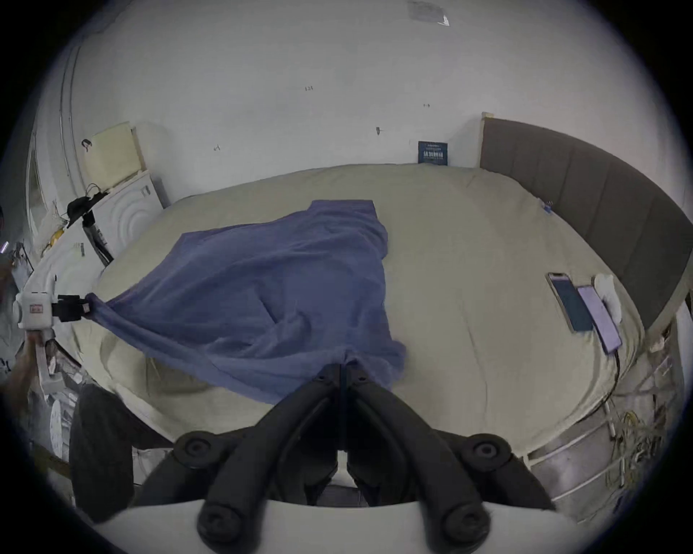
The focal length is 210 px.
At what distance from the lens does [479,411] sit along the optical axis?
0.163 meters

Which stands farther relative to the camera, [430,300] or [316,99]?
[316,99]

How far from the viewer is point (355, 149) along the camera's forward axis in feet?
3.196

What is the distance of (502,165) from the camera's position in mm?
662

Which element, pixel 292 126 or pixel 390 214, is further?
pixel 292 126

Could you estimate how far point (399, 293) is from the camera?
30.1 centimetres

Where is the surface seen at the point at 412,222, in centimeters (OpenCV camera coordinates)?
(15.1, -12.5, 44.1)

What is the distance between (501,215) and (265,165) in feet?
3.890

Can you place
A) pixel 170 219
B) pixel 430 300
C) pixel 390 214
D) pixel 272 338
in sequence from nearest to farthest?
pixel 272 338 → pixel 430 300 → pixel 390 214 → pixel 170 219

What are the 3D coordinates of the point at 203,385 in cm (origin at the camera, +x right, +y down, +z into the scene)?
(-19.5, 14.7, 20.9)

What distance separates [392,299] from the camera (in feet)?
0.965

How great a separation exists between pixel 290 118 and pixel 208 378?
119.0 cm

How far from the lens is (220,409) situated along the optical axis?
190 millimetres

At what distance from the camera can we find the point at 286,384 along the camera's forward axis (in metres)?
0.172

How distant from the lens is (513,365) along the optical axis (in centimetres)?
18.8

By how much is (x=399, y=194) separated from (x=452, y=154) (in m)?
0.726

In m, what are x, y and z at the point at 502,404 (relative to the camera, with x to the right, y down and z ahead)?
(0.180, 0.146, 0.159)

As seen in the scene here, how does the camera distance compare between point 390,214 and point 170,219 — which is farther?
point 170,219

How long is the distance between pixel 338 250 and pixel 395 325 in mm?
153

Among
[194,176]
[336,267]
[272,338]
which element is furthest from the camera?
[194,176]

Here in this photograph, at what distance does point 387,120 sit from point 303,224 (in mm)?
893

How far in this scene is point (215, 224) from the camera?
58.3 cm

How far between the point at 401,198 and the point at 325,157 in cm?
69.3
